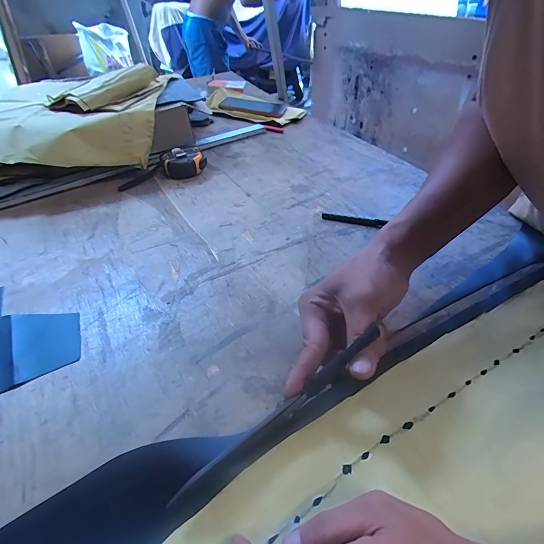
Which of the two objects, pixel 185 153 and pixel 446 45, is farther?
pixel 446 45

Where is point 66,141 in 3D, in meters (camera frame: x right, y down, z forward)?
(-0.336, -0.213, 0.534)

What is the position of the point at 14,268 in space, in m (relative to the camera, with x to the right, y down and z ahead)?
(-0.334, -0.005, 0.425)

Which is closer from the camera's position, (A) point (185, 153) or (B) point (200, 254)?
(B) point (200, 254)

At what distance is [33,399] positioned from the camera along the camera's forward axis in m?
0.292

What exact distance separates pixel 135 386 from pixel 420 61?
1909mm

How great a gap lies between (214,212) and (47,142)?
291 millimetres

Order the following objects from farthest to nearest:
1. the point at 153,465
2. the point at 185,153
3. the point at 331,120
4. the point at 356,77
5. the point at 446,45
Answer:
1. the point at 331,120
2. the point at 356,77
3. the point at 446,45
4. the point at 185,153
5. the point at 153,465

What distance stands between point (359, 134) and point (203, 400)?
2.150 metres

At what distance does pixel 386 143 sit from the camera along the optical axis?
1.949 m

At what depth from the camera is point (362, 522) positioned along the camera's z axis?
0.185m

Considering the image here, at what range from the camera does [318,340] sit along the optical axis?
0.897ft

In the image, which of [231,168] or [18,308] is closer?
[18,308]

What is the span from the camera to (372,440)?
0.260 m

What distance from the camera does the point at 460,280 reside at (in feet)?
1.313

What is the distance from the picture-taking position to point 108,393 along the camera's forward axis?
0.968ft

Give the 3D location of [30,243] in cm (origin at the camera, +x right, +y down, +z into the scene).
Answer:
(-34.5, -4.1, 46.6)

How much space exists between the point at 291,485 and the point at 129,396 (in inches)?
6.24

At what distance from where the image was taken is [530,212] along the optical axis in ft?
1.560

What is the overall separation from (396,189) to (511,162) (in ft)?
0.948

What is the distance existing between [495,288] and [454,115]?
162.0 centimetres

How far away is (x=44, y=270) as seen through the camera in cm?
42.2

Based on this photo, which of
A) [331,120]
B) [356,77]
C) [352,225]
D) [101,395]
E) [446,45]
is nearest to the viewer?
[101,395]
